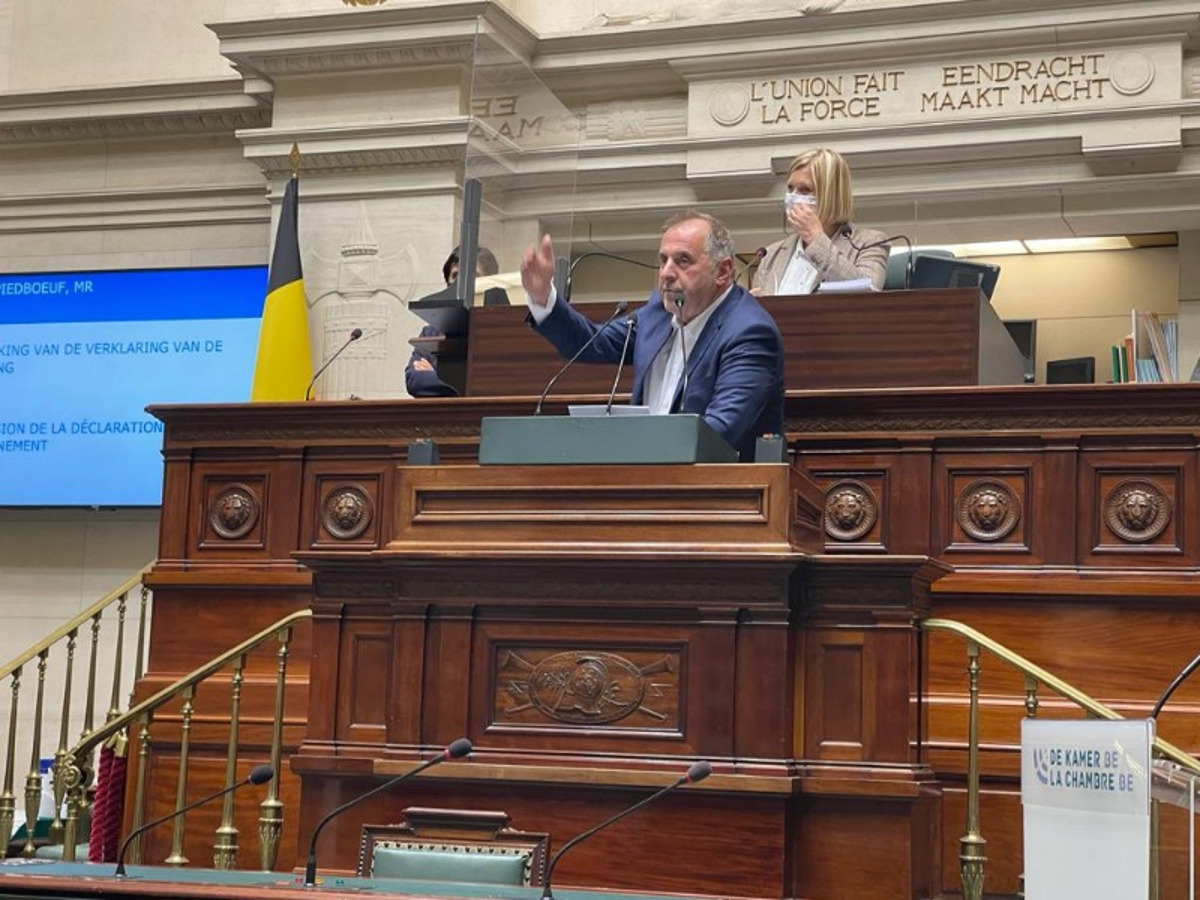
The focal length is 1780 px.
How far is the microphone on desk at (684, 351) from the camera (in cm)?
459.0
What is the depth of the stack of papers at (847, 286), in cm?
550.4
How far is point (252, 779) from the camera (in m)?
3.756
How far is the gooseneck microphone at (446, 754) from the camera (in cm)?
353.3
